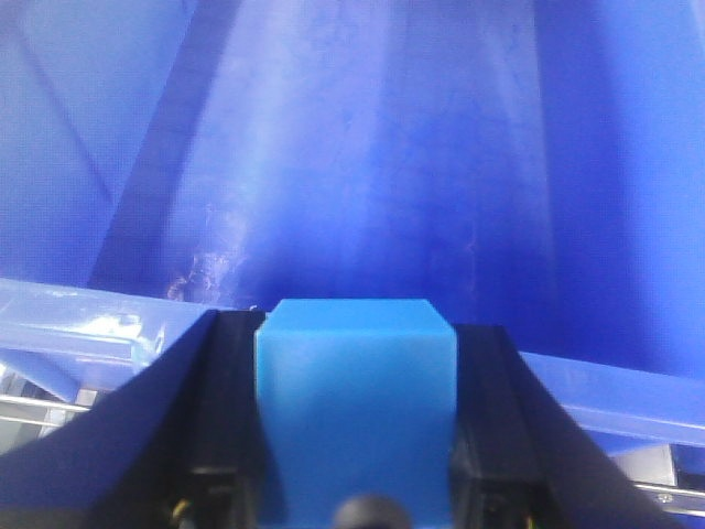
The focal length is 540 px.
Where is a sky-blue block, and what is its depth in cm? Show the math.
Pixel: (356, 374)
Endpoints: (260, 413), (454, 413)
Apparent span = 454 - 260 = 194 px
Physical span ~ 3.2 cm
Depth = focal length * physical span / apparent span = 540 * 3.2 / 194 = 8.9 cm
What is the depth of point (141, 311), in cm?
17.2
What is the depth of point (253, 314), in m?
0.111
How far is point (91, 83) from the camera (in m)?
0.317
